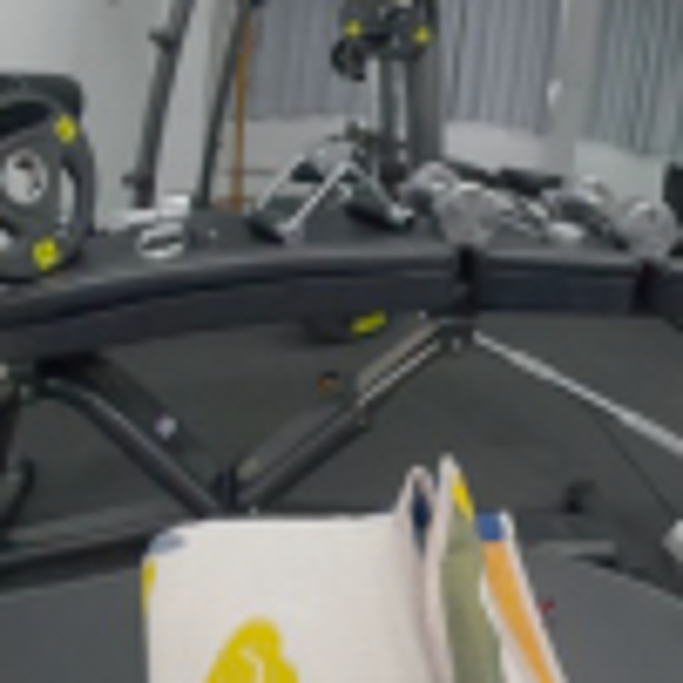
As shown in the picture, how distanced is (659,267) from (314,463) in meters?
0.536

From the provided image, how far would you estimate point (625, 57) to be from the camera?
408.6 cm

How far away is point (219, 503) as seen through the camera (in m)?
0.864

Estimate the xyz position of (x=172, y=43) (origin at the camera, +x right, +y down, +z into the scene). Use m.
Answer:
(-0.628, -1.041, 1.760)

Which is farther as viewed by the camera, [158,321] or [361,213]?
[361,213]

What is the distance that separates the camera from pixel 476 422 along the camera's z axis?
1.498 meters

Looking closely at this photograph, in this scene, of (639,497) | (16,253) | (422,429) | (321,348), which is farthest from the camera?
(321,348)

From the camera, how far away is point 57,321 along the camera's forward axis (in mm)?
605

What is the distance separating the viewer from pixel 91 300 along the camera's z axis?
23.82 inches

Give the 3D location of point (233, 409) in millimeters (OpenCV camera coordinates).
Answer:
(-287, 165, 1538)

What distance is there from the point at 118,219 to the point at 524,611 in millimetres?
739

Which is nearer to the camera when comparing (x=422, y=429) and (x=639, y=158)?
(x=422, y=429)

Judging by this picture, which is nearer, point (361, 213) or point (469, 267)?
point (469, 267)

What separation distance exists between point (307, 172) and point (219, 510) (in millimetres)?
501

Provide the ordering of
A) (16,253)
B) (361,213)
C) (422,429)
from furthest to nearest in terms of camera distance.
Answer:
1. (422,429)
2. (361,213)
3. (16,253)

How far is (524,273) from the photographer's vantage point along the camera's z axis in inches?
26.68

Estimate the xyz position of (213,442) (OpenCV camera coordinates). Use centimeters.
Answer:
(-31.2, 22.6, 138.6)

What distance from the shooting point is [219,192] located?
441.0cm

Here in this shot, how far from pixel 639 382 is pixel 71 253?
1.737 metres

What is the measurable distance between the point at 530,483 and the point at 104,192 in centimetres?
286.6

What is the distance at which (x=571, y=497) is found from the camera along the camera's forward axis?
1.145 m

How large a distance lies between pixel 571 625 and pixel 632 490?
1128 mm

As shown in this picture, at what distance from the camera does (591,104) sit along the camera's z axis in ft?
14.000
